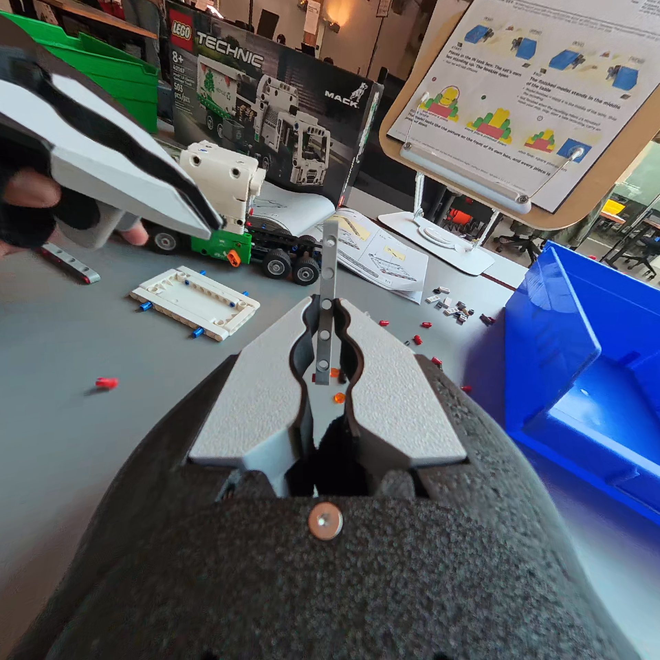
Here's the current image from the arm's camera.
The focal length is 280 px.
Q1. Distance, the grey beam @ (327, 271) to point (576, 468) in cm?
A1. It's about 24.5 centimeters.

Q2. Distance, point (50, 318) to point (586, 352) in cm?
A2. It's about 36.4 centimeters.

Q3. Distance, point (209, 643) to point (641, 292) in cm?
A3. It's about 52.9 centimeters.

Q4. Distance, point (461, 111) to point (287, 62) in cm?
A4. It's about 27.5 centimeters.

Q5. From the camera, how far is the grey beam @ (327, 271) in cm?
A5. The grey beam @ (327, 271) sits about 14.3 centimeters away.

